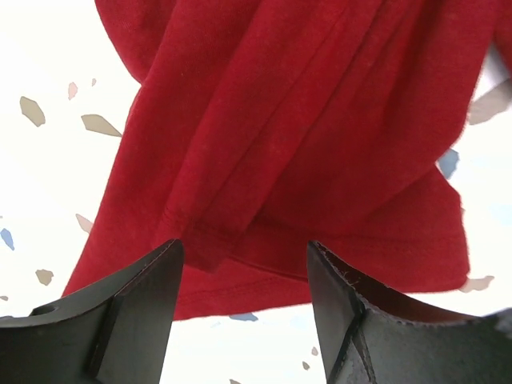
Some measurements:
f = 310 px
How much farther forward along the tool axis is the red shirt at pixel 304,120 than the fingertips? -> 3.2 centimeters
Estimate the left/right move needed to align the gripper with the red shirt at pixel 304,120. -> 2.7 centimeters right
